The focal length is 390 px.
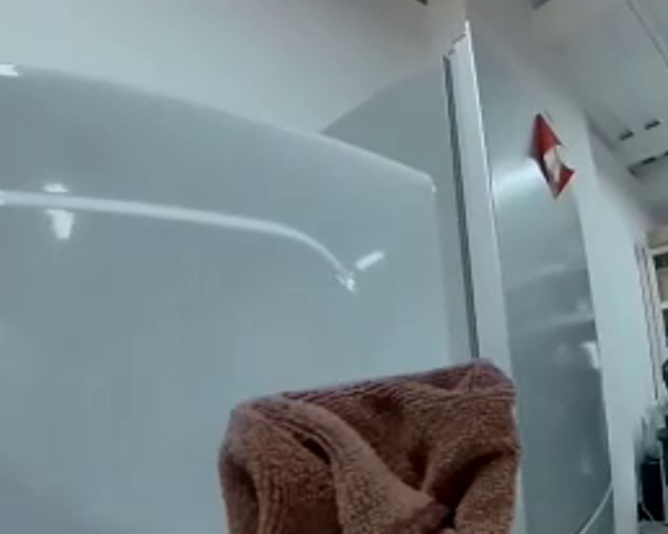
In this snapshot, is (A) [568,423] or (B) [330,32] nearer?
(A) [568,423]

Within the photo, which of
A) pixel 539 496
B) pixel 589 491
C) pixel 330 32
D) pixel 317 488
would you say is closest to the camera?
pixel 317 488

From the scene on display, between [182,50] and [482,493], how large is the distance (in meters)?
1.395

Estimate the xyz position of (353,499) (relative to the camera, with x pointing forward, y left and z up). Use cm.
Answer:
(9.1, -0.2, -5.9)

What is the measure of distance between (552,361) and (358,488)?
0.538 m

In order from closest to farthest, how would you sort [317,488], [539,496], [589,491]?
[317,488] → [539,496] → [589,491]

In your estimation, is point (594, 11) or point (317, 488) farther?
point (594, 11)

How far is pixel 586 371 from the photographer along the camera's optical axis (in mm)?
624

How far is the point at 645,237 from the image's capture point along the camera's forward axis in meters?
2.364

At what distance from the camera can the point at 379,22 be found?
5.416ft

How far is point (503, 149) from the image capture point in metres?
0.570

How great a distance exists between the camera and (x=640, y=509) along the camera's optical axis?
5.133 ft

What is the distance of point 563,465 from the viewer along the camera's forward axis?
460mm

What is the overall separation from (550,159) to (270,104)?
0.878m

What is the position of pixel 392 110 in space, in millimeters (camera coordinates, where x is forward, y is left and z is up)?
(723, -93, 286)

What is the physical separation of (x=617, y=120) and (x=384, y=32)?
217.8 centimetres

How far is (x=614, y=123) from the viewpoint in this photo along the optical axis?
2.624 meters

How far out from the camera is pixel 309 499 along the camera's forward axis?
99 mm

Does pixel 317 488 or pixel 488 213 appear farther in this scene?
pixel 488 213

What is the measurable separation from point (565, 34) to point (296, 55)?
5.004 ft

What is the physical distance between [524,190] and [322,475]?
1.981ft

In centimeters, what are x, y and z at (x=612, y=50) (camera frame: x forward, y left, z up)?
(203.3, -160.3, 150.9)

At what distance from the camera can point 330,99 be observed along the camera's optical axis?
138.0 centimetres
